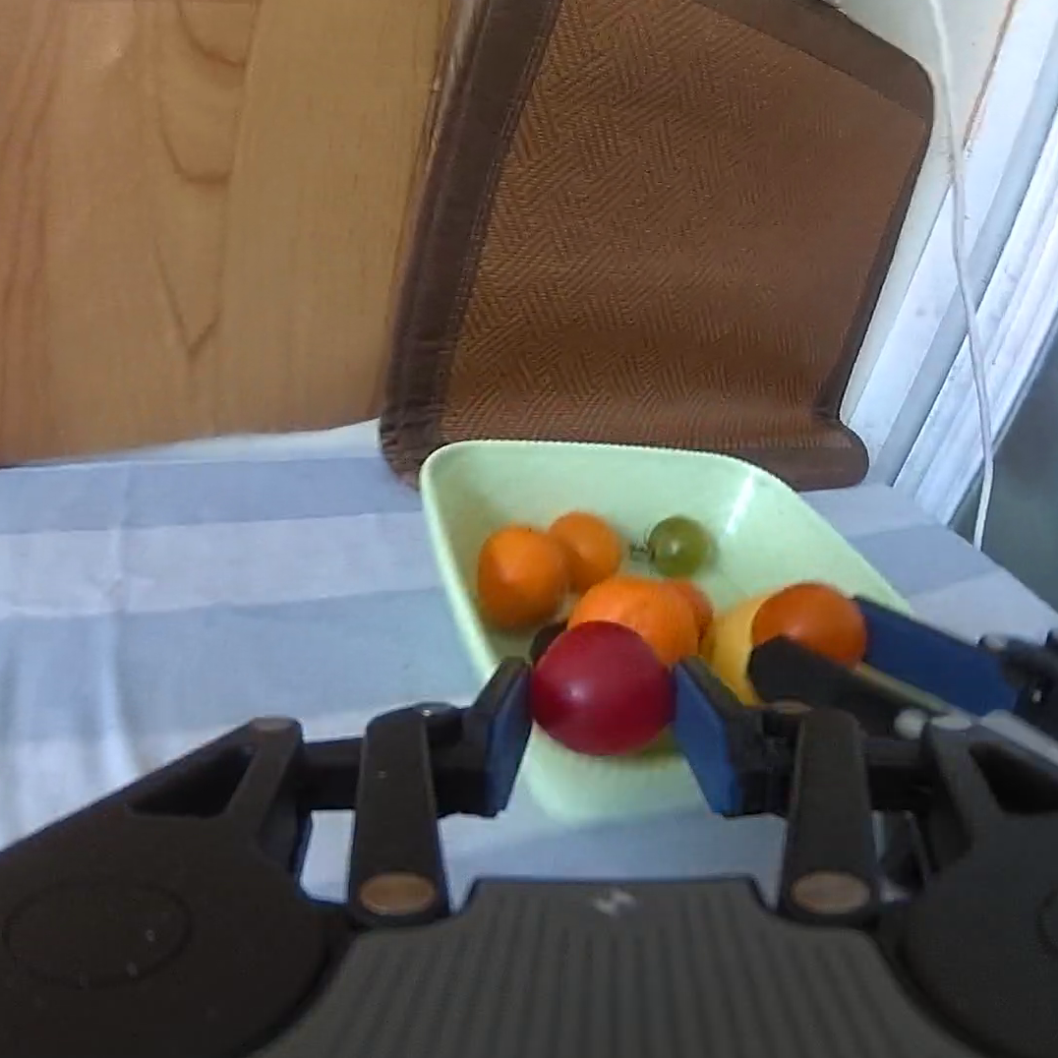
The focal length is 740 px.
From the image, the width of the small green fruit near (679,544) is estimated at 3.0 centimeters.
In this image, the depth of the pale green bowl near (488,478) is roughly 30.1 centimeters.
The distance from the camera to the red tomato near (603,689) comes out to 13.9 centimeters.
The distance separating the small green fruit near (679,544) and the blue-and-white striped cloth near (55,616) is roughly 26.4 centimeters.
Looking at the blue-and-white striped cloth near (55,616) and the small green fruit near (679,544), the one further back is the small green fruit.
